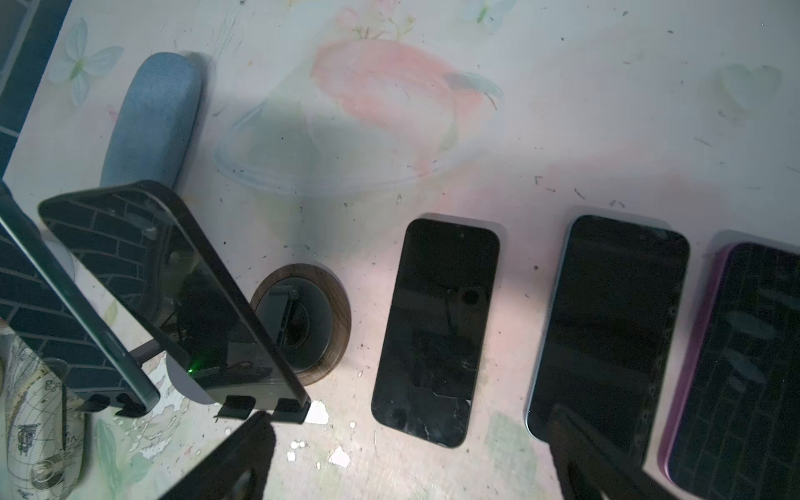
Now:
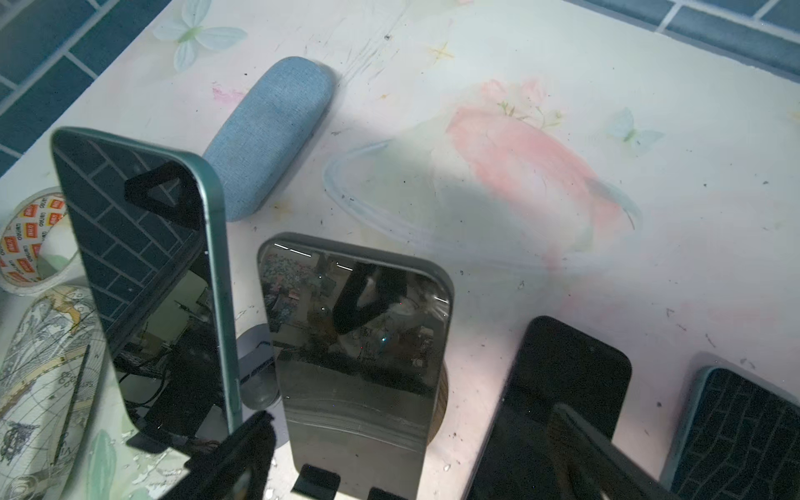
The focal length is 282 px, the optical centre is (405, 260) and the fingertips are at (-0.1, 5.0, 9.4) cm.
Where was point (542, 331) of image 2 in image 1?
[416, 234]
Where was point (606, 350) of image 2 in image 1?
[475, 233]
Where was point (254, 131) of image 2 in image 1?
[135, 136]
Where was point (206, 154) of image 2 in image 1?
[102, 171]
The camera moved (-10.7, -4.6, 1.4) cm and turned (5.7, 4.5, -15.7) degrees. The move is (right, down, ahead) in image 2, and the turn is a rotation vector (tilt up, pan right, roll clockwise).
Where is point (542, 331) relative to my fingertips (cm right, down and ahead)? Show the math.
In image 1: (416, 234)
Lens distortion: small
Without the rotation = (416, 234) rotated by (-5.7, -4.5, 15.7) degrees = (397, 263)
Disparity in x = 397 − 542 = -145 px
Pixels from centre = 397 − 405 = -8 px
Depth = (focal length × move right − pixels from centre × move ahead) / disparity = (282 × (-10.7) − (-8) × 1.4) / (-145) = (-3017.4 − (-11.2)) / (-145) = -3006.2 / (-145) = 20.7 cm
Right of the camera ≈ 10.1 cm
Down from the camera ≈ 4.9 cm
From the fingertips = (right, down, depth) − fingertips = (10.1, 4.9, 20.7) − (-0.1, 5.0, 9.4) = (10.2, -0.1, 11.3) cm
Would the fingertips close on that exact spot? no
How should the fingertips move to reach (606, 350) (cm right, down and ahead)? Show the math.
In image 1: (475, 233)
Lens distortion: small
Without the rotation = (475, 233) rotated by (-5.7, -4.5, 15.7) degrees = (453, 278)
Disparity in x = 453 − 606 = -153 px
Pixels from centre = 453 − 405 = 48 px
Depth = (focal length × move right − pixels from centre × move ahead) / disparity = (282 × (-10.7) − 48 × 1.4) / (-153) = (-3017.4 − 67.2) / (-153) = -3084.6 / (-153) = 20.2 cm
Right of the camera ≈ 14.4 cm
Down from the camera ≈ 6.0 cm
From the fingertips = (right, down, depth) − fingertips = (14.4, 6.0, 20.2) − (-0.1, 5.0, 9.4) = (14.5, 1.0, 10.8) cm
Would the fingertips close on that exact spot? no
